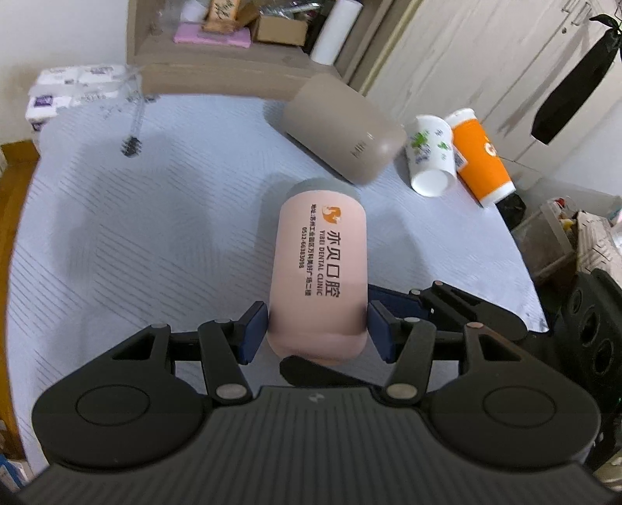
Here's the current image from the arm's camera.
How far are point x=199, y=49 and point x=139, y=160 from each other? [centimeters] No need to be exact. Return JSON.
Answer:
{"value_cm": 44}
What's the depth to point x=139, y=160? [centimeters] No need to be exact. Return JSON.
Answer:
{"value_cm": 21}
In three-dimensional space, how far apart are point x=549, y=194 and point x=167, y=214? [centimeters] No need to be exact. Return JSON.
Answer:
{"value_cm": 153}
